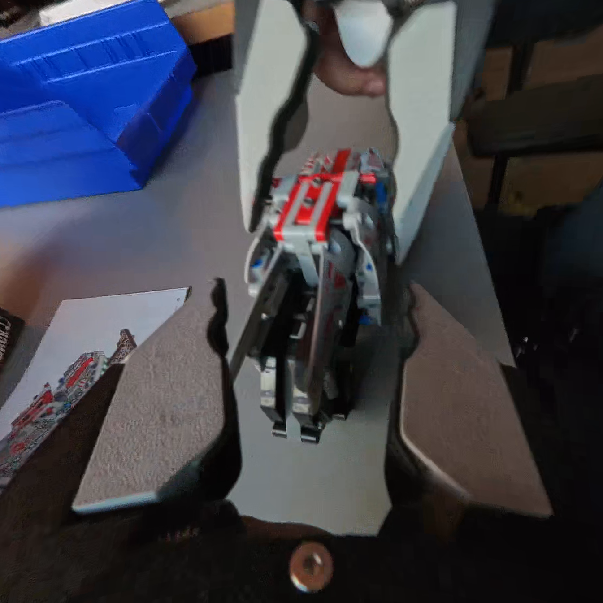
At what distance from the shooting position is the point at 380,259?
0.581 feet

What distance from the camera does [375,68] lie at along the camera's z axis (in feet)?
0.626

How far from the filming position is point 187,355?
0.094 m

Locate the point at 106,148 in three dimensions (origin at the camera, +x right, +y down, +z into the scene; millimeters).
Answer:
(-179, -142, 351)

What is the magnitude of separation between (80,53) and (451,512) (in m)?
0.625

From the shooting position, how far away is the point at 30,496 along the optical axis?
63mm

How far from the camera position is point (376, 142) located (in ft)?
1.105

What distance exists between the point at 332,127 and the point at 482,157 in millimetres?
154

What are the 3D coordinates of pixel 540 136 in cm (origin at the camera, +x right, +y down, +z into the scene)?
(22.2, -15.1, 33.0)

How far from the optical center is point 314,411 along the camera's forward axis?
0.156m

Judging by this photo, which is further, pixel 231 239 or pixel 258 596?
pixel 231 239

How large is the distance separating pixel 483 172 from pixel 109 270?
111.9cm

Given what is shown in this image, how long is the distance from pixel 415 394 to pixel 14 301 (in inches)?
15.56

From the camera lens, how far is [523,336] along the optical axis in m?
0.219

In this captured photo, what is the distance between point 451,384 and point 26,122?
0.413 metres

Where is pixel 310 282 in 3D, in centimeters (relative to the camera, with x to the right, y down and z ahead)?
(0.5, -0.9, 18.2)

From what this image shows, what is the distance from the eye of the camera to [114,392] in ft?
0.273

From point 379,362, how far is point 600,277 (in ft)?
0.411

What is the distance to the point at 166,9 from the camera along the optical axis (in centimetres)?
49.3

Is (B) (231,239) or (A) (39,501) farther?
(B) (231,239)
